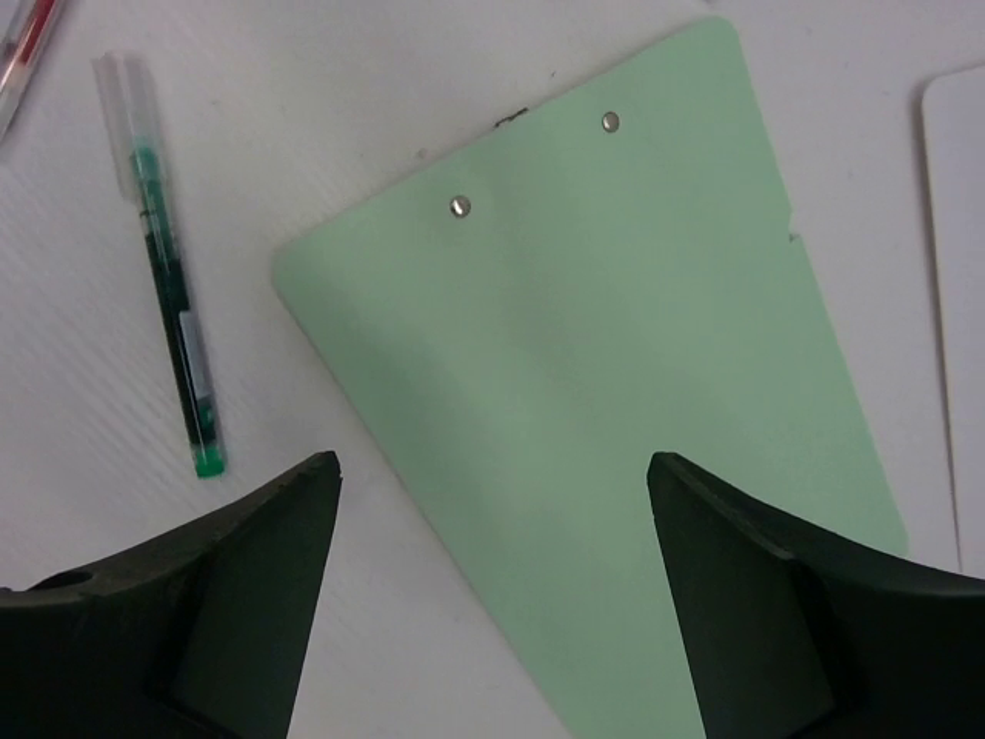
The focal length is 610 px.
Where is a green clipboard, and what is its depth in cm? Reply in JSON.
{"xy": [617, 308], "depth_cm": 26.1}
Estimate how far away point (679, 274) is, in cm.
26.9
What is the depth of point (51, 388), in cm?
19.9
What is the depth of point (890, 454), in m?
0.325
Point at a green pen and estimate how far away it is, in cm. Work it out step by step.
Location: (125, 83)
Opposite edges: (118, 54), (208, 476)
Span in the image = sqrt((208 - 118)**2 + (476 - 54)**2) = 431 px
Real span ~ 14.2 cm
Distance from the camera = focal length * real span / span in the image = 610 * 14.2 / 431 = 20.1 cm
